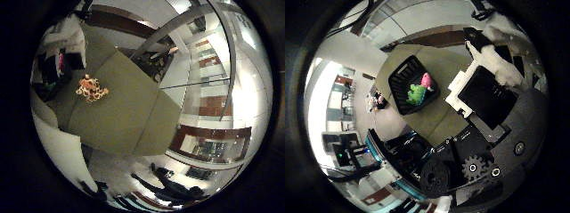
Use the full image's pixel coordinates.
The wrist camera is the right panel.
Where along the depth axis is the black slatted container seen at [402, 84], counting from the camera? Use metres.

0.615

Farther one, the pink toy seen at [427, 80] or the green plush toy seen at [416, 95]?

green plush toy

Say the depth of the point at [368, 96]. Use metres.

1.536

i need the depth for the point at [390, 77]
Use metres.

0.504

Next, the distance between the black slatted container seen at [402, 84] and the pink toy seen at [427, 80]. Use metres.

0.347

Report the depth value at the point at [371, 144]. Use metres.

0.345

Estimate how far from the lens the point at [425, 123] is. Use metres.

0.501

